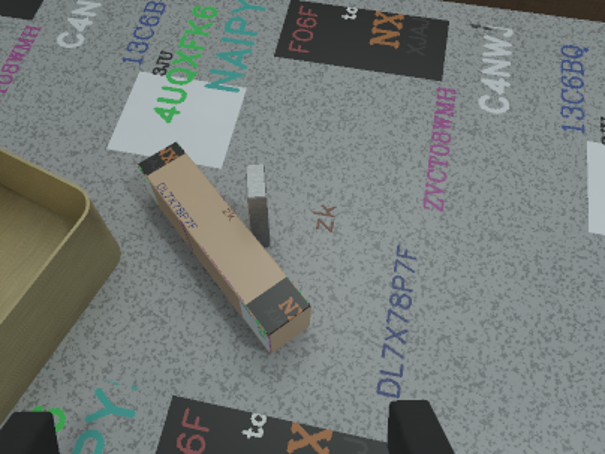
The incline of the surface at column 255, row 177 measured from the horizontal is 1 degree.
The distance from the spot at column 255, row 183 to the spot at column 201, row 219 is 0.051 m.
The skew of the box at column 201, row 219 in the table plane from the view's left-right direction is 52 degrees.
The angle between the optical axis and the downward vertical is 29 degrees.
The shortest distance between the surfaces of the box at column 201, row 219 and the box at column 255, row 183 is 0.004 m.
